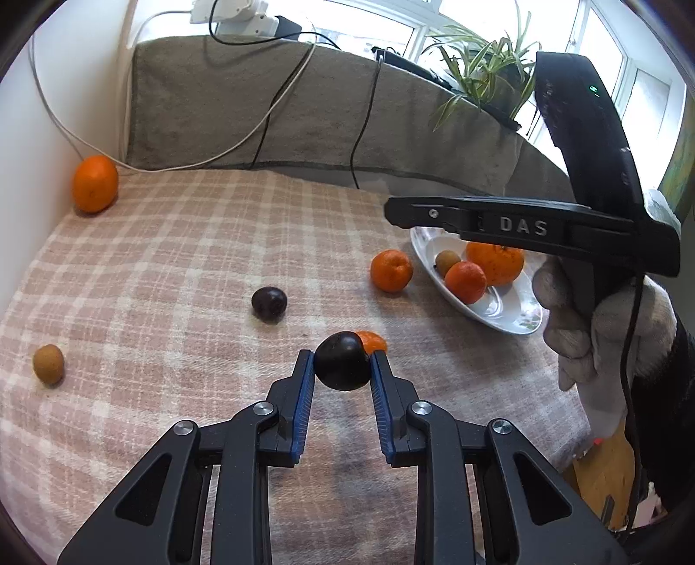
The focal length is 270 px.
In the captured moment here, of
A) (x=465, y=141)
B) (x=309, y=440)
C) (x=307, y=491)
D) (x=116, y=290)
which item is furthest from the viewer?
(x=465, y=141)

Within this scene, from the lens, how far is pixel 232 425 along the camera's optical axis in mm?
68

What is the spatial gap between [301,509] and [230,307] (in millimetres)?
138

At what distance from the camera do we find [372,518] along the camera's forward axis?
103mm

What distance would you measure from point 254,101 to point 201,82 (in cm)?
8.3

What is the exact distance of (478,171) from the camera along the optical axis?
1.263ft

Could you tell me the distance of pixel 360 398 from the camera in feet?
0.515

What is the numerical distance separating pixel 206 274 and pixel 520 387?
11.34 inches

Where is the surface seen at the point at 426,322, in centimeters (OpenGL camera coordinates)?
(7.3, -2.9, -22.3)

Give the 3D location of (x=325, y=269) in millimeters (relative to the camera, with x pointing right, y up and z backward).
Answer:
(-15, 17, -235)

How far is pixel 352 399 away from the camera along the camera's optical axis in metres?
0.155

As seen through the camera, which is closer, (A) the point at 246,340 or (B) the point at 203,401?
(B) the point at 203,401

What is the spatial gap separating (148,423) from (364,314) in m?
0.172

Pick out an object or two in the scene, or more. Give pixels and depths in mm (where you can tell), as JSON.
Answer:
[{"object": "grey towel-covered ledge", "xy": [303, 113], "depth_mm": 302}, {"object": "dark plum", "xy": [341, 370], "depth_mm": 110}, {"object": "mandarin", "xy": [464, 281], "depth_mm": 226}, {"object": "spider plant", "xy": [482, 73]}, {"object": "orange", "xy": [94, 184]}, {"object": "checked cloth", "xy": [173, 260], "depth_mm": 189}]

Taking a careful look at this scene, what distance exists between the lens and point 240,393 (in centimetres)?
13.8

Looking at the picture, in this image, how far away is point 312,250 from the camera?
0.247 metres

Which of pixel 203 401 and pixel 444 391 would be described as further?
pixel 444 391

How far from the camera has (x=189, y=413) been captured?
4.65 inches
